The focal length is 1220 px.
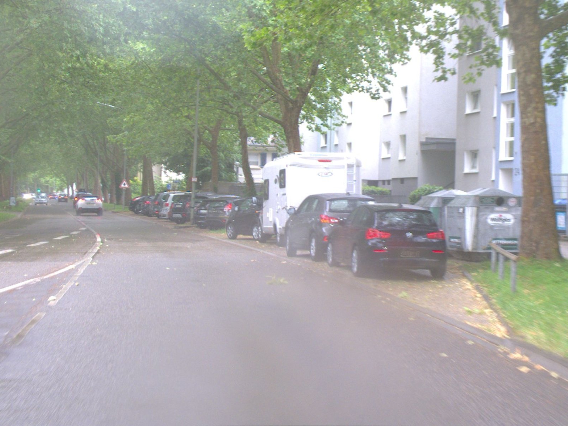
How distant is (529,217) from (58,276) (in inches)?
417

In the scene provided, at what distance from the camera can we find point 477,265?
2455cm

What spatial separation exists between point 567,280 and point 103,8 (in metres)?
26.1

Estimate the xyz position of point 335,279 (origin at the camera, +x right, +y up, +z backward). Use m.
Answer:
(0.90, -1.15, -21.16)

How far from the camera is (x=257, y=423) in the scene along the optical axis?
787cm

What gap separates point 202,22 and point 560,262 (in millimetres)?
28826

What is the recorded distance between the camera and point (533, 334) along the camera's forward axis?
1254cm

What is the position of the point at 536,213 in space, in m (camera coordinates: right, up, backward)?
(4.86, 0.00, -23.34)

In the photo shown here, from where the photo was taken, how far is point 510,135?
165ft

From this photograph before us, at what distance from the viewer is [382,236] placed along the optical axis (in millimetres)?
22866

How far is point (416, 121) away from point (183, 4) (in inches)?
978

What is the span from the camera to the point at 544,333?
12.2 metres

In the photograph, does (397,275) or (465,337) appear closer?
(465,337)

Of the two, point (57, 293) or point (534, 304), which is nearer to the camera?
point (534, 304)

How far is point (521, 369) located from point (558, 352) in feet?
1.93

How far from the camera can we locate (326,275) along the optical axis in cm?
2209

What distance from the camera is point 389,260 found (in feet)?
74.8

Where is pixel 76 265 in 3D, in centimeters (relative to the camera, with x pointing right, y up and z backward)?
(-411, -103, -2414)

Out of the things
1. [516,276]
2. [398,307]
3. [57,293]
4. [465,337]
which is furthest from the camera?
[516,276]

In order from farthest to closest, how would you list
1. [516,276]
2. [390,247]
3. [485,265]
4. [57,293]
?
1. [485,265]
2. [390,247]
3. [516,276]
4. [57,293]

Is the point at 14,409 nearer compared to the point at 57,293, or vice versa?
the point at 14,409

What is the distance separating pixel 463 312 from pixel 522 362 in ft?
15.4

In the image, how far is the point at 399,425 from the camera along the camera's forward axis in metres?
7.92
